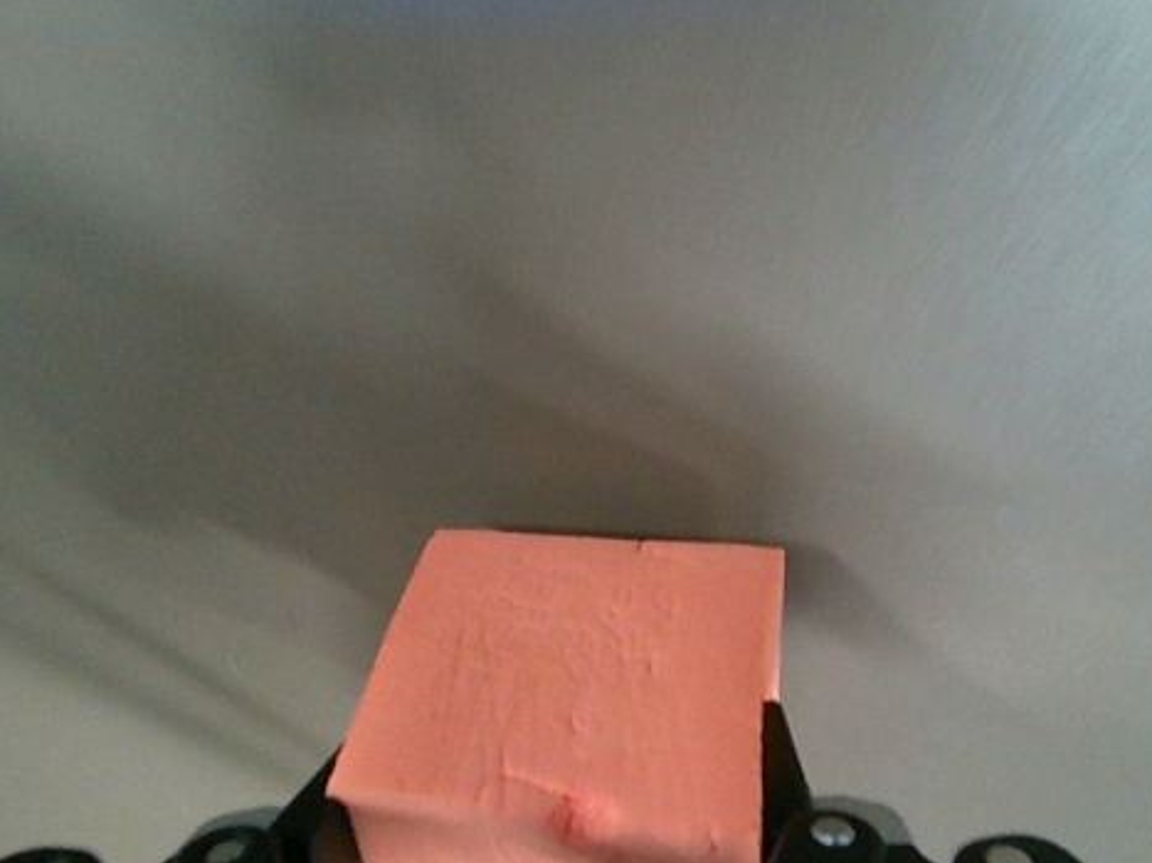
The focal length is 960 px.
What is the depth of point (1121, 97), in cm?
14.0
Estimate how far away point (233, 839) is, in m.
0.118
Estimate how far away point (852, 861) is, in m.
0.110
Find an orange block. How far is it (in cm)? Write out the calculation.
Location: (546, 780)
Endpoints: (340, 762), (759, 785)
Size in the image = √((759 − 340)² + (785 − 762)²) = 420 px
Real size ≈ 5.8 cm
Distance from the camera = focal length × real size / size in the image = 960 × 5.8 / 420 = 13.3 cm
